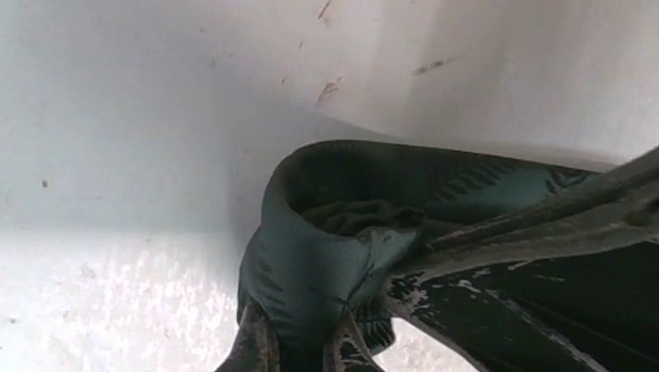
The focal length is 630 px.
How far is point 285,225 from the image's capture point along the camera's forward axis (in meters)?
0.129

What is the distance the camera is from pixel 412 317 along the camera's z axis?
162 mm

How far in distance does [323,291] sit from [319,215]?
3.1 centimetres

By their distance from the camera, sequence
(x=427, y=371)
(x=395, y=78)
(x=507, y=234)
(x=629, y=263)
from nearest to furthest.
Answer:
1. (x=629, y=263)
2. (x=507, y=234)
3. (x=395, y=78)
4. (x=427, y=371)

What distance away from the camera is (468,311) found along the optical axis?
15.2 centimetres

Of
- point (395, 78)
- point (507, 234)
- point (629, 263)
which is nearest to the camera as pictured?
point (629, 263)

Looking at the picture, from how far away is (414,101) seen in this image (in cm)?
17.9

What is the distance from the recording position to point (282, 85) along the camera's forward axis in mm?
164

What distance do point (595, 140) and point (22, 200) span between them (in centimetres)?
17.2

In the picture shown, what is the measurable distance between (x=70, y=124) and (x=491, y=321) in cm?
11.0

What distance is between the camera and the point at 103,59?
146 mm

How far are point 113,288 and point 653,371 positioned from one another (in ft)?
0.424

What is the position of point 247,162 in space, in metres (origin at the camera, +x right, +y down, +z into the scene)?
(-0.022, -0.006, 0.166)

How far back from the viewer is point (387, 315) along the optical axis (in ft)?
0.532

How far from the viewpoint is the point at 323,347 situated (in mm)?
114

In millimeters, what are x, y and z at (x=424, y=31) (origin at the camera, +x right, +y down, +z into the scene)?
(25, -41, 174)

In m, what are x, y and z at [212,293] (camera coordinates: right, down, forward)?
(-0.033, 0.030, 0.174)

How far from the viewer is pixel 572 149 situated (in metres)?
0.206

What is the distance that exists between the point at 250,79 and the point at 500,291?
80 mm

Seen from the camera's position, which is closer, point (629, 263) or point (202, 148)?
point (629, 263)

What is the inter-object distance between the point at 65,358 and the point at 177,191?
55mm

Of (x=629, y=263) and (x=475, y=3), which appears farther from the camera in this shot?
(x=475, y=3)
